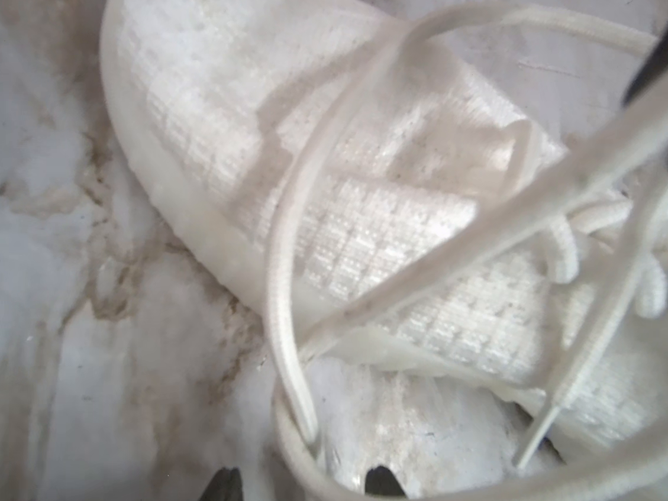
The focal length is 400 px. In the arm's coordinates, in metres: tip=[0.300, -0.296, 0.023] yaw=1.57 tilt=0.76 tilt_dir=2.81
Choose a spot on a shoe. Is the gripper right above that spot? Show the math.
Shoe: at (242, 57)
Going straight down, the gripper lands at: (295, 479)
Error right in the image ≈ -0.022 m
Error up in the image ≈ 0.087 m
Image right, in the arm's axes = (cos(yaw), sin(yaw)) = (cos(1.57), sin(1.57)) = (0.001, 1.000)
Image up, in the arm's axes = (-sin(yaw), cos(yaw)) = (-1.000, 0.001)
Move = error right × image right + error up × image up = -0.022 × (0.001, 1.000) + 0.087 × (-1.000, 0.001) = (-0.087, -0.022) m
Target = tip + move = (0.300, -0.296) + (-0.087, -0.022) = (0.213, -0.318) m
Length of the move = √((-0.087)² + (-0.022)²) = 0.090 m
Lined up (within 0.02 m)? 0.090 ≥ 0.02, so no
